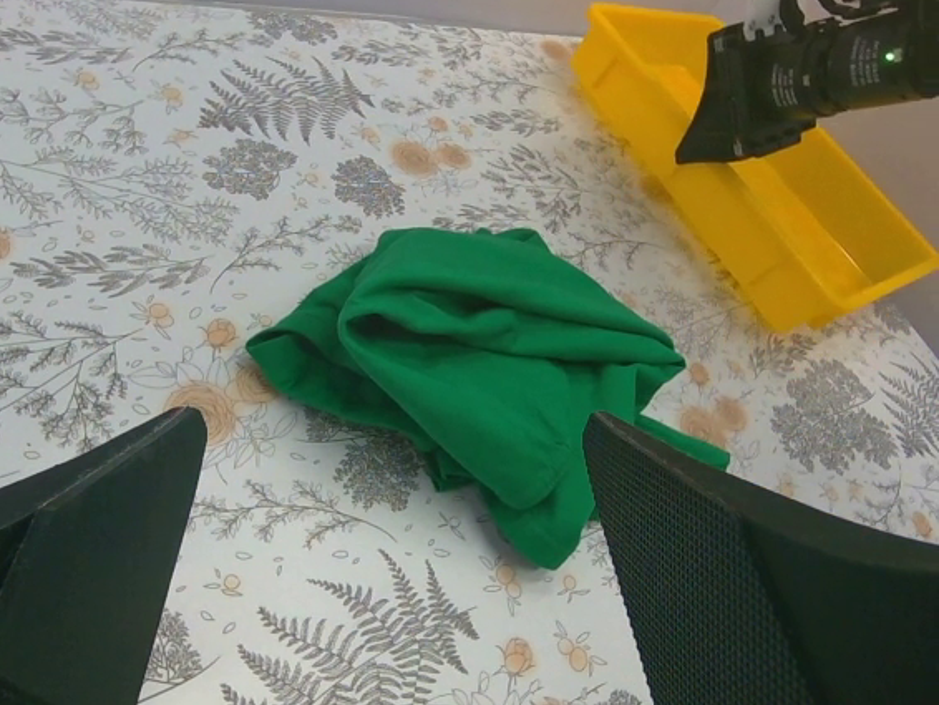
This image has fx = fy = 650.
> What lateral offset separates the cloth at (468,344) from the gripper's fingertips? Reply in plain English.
Taken left-right from the claw, the cloth is located 42 millimetres right.
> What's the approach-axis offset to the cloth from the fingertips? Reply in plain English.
The gripper's remaining advance to be level with the cloth is 155 millimetres.
